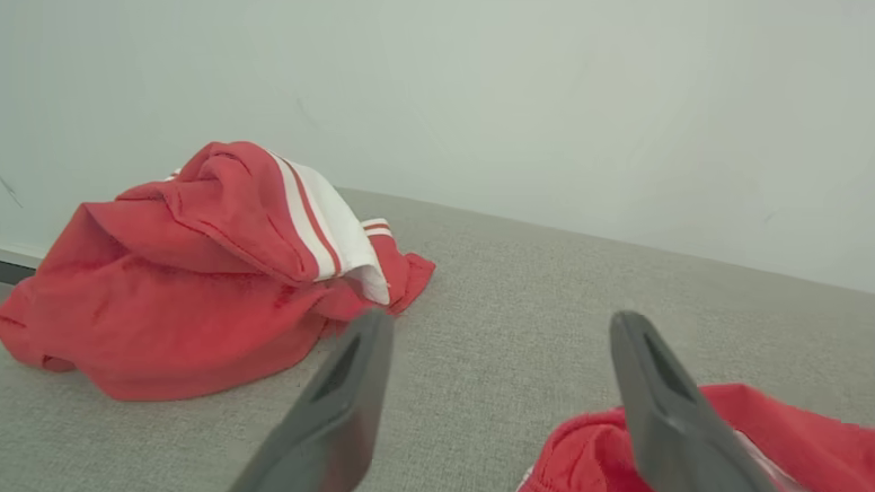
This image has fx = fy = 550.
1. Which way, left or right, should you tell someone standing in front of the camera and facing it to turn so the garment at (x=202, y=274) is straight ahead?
Right
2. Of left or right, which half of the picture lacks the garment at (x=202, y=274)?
Right
